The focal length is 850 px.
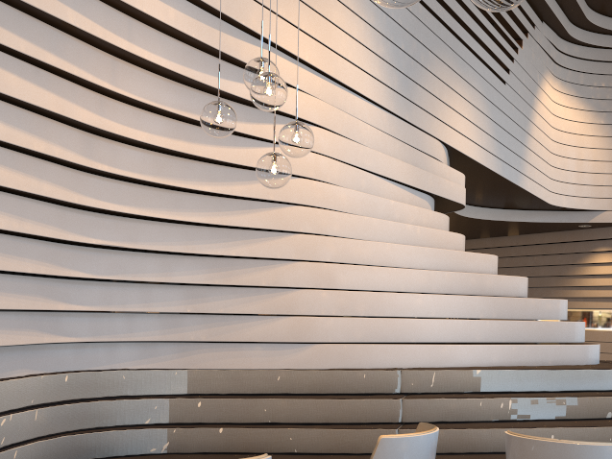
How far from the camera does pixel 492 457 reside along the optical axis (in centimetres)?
527

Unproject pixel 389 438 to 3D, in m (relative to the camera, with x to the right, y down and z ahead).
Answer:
(0.36, 0.90, 3.56)

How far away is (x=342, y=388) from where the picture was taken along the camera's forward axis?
556cm

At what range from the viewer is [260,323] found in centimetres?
547

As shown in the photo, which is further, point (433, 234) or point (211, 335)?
point (433, 234)

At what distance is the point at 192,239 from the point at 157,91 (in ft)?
3.18

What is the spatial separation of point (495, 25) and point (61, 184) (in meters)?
6.67

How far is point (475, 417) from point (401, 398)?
546 mm

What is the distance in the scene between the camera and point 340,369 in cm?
560

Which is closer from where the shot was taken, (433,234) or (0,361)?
(0,361)

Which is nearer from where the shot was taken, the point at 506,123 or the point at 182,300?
the point at 182,300

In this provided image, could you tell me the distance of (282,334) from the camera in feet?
18.1

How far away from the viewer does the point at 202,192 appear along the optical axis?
5197mm

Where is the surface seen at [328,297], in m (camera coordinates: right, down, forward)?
(0.15, 0.45, 5.65)

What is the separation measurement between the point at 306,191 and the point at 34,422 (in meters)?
2.23

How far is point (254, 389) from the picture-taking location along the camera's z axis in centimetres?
544

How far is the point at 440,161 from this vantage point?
7.97 m

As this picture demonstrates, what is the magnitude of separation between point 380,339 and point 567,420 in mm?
1467

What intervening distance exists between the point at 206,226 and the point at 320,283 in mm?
850

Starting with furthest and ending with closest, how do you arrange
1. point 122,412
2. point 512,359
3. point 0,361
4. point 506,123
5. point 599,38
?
1. point 599,38
2. point 506,123
3. point 512,359
4. point 122,412
5. point 0,361

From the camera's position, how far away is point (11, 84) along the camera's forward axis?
373cm

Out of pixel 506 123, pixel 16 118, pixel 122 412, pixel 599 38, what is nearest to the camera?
pixel 16 118

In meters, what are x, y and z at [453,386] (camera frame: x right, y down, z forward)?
(1.03, 1.08, 5.77)
